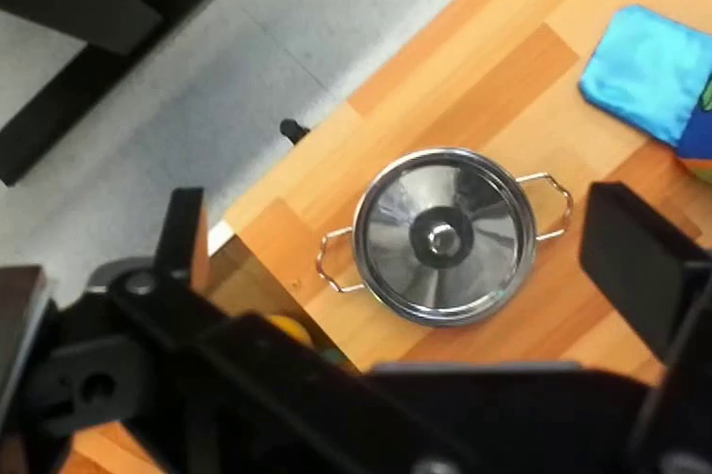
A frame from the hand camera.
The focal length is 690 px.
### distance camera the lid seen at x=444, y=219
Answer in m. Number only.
0.404

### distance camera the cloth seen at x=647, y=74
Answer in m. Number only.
0.407

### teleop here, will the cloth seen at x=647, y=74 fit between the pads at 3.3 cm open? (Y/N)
N

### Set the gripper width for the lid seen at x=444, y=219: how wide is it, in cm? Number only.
10.1

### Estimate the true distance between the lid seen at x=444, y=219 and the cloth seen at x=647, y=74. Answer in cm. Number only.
14.6

